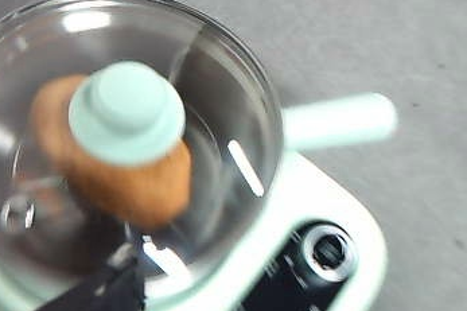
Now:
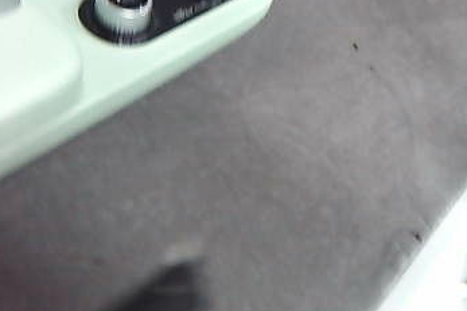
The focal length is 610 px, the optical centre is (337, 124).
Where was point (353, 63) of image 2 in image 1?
[460, 271]
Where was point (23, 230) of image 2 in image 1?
out of view
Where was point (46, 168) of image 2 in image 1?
out of view
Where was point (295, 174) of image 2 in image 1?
out of view
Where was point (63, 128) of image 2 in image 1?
out of view
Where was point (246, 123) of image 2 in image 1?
out of view
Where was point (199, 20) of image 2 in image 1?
out of view
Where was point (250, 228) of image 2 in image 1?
out of view
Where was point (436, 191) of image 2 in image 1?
out of view
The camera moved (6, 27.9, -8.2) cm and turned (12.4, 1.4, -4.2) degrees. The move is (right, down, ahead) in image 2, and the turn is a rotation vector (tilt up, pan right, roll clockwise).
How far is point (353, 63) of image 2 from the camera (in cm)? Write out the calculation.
Match in image 1: (460, 271)
Lens distortion: small
Corrected for the turn = (460, 271) rotated by (-12.4, -1.4, 4.2) degrees = (437, 429)
Disparity in y = 429 - 63 = 366 px
Pixels from centre = 429 - 124 = 305 px
Depth = (focal length × move down - pixels from centre × move ahead) / disparity = (610 × 27.9 - 305 × (-8.2)) / 366 = (17019 - (-2501)) / 366 = 19520 / 366 = 53.3 cm
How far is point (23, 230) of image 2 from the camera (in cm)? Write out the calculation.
Match in image 1: out of view, so can't triangulate
Estimated depth ≈ 35.0 cm
